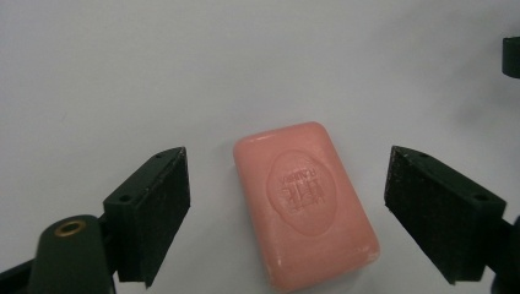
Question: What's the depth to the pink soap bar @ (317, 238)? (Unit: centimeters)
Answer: Maybe 11.8 centimeters.

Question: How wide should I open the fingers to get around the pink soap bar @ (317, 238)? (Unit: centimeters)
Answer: That'd be about 5.0 centimeters.

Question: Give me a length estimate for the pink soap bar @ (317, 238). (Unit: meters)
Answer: I'd say 0.074 meters.

